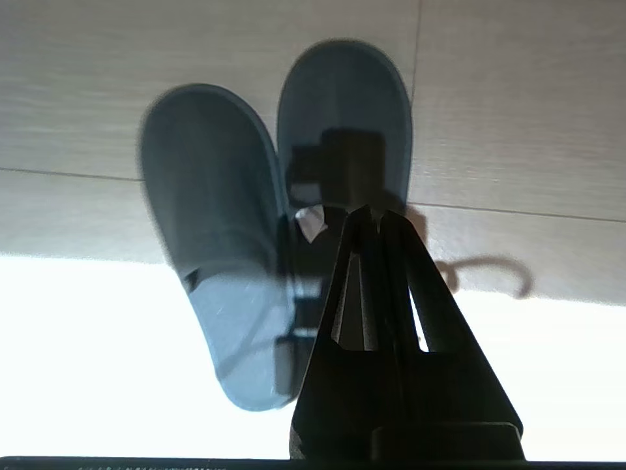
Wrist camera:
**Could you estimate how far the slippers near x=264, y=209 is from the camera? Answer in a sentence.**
The distance from the camera to the slippers near x=264, y=209 is 352 mm.

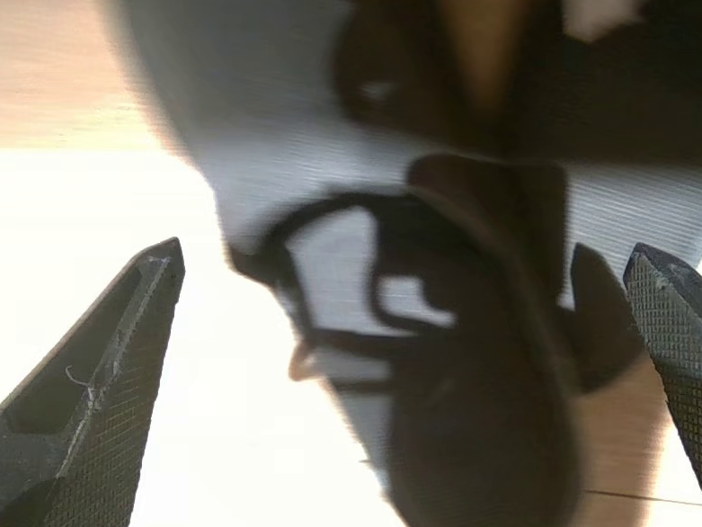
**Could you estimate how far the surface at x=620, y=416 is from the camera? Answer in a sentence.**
The distance from the camera to the surface at x=620, y=416 is 214 mm.

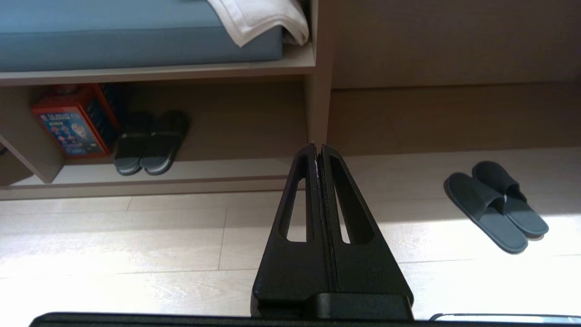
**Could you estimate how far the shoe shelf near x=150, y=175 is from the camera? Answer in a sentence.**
The distance from the camera to the shoe shelf near x=150, y=175 is 895 mm.

